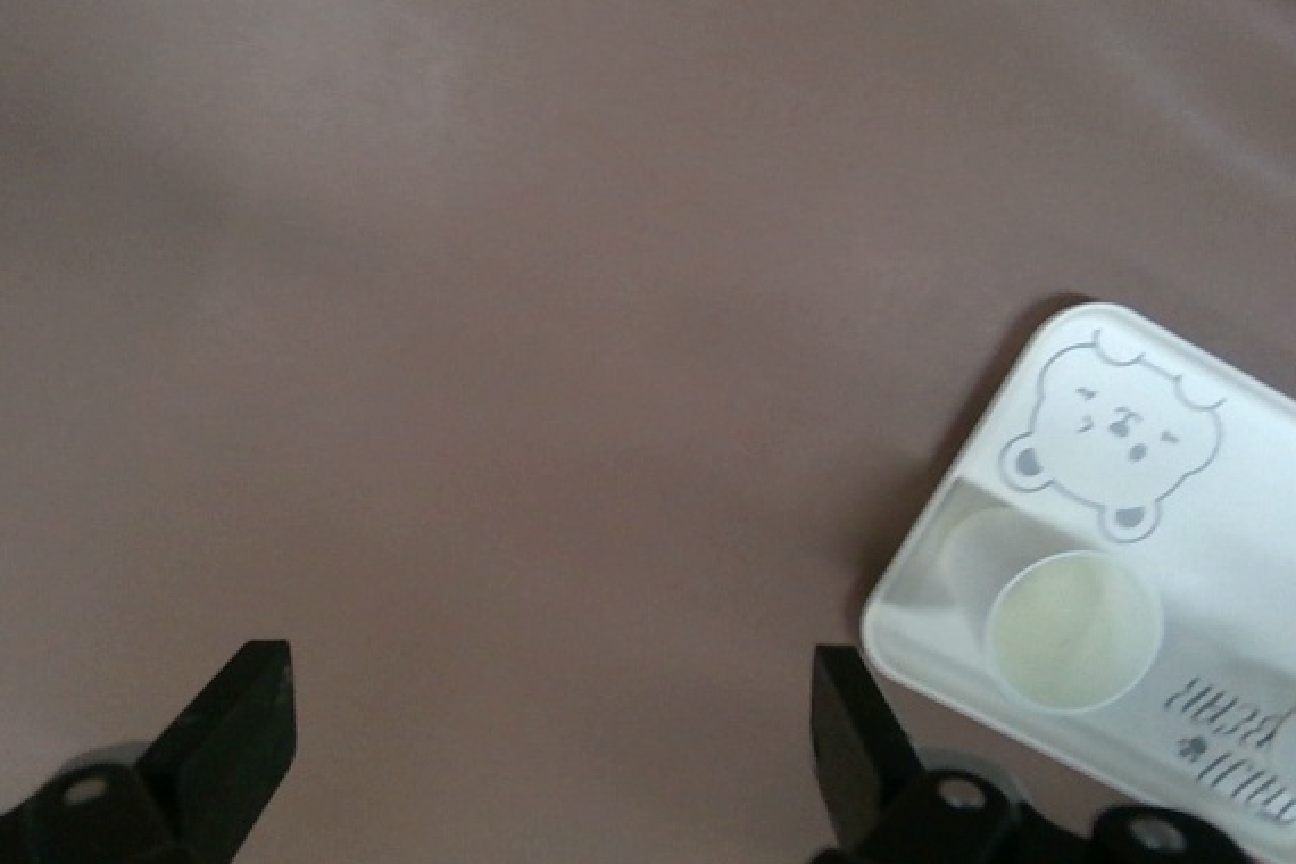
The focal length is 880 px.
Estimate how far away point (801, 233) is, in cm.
43.1
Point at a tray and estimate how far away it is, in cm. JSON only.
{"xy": [1142, 451], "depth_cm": 44.6}
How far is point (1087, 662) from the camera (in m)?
0.391
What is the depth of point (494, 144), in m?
0.425
